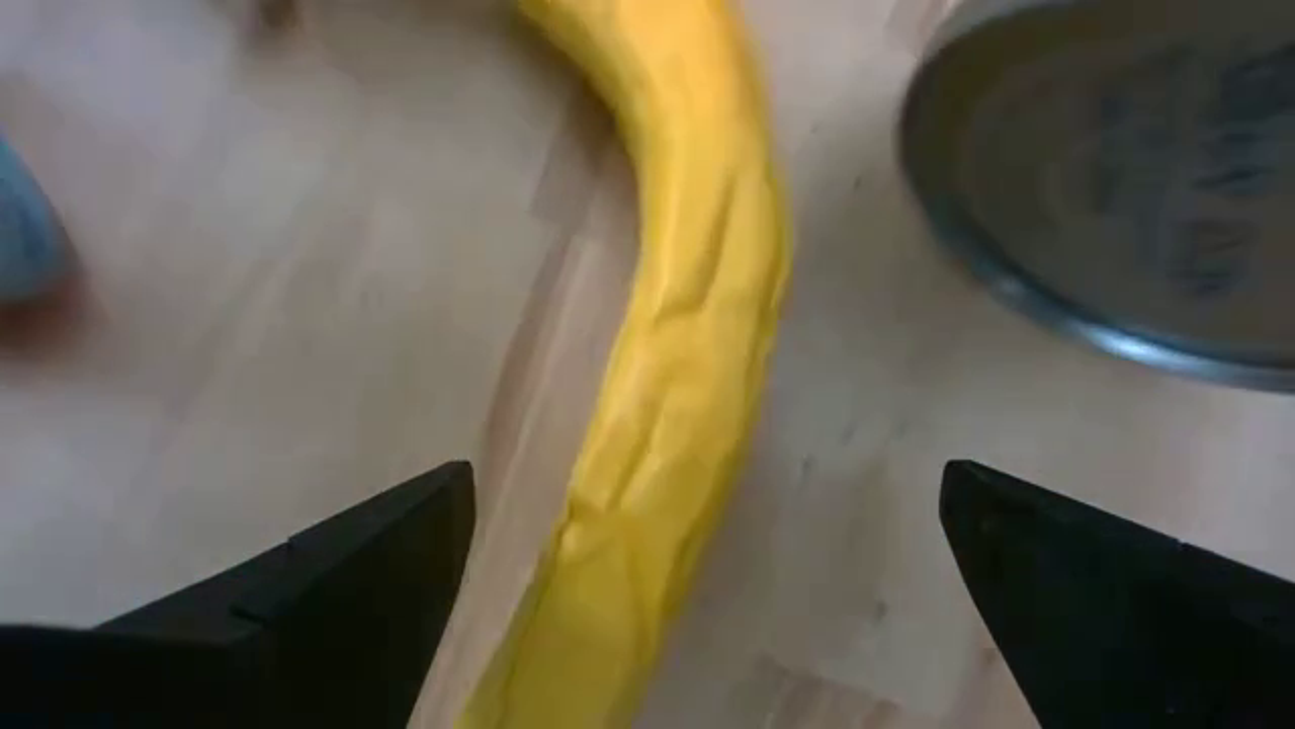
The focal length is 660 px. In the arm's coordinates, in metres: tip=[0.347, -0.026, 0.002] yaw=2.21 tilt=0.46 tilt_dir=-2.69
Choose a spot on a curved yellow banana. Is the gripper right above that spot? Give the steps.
Curved yellow banana: at (678, 347)
Going straight down, the gripper lands at: (713, 485)
Offset right in the image ≈ -0.008 m
Offset up in the image ≈ 0.021 m
Image right, in the arm's axes = (cos(yaw), sin(yaw)) = (cos(2.21), sin(2.21)) = (-0.597, 0.803)
Image up, in the arm's axes = (-sin(yaw), cos(yaw)) = (-0.803, -0.597)
Move = offset right × image right + offset up × image up = -0.008 × (-0.597, 0.803) + 0.021 × (-0.803, -0.597) = (-0.012, -0.019) m
New position = tip + move = (0.347, -0.026) + (-0.012, -0.019) = (0.335, -0.045) m
Length of the move = √((-0.012)² + (-0.019)²) = 0.022 m
Lined up (within 0.02 m)? 0.022 ≥ 0.02, so no
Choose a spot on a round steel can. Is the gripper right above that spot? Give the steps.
Round steel can: at (1124, 173)
Going straight down, the gripper lands at: (713, 485)
Offset right in the image ≈ 0.055 m
Offset up in the image ≈ 0.045 m
Image right, in the arm's axes = (cos(yaw), sin(yaw)) = (cos(2.21), sin(2.21)) = (-0.597, 0.803)
Image up, in the arm's axes = (-sin(yaw), cos(yaw)) = (-0.803, -0.597)
Move = offset right × image right + offset up × image up = 0.055 × (-0.597, 0.803) + 0.045 × (-0.803, -0.597) = (-0.069, 0.017) m
New position = tip + move = (0.347, -0.026) + (-0.069, 0.017) = (0.278, -0.009) m
Length of the move = √((-0.069)² + 0.017²) = 0.071 m
Lined up (within 0.02 m)? 0.071 ≥ 0.02, so no
